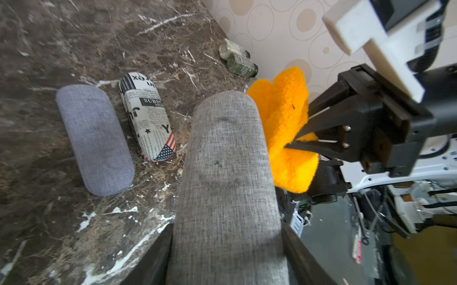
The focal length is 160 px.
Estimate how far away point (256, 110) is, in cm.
13.4
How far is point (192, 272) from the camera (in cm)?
7.1
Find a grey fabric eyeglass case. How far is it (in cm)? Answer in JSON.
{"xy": [96, 135], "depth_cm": 21.9}
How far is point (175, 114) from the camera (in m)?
0.349
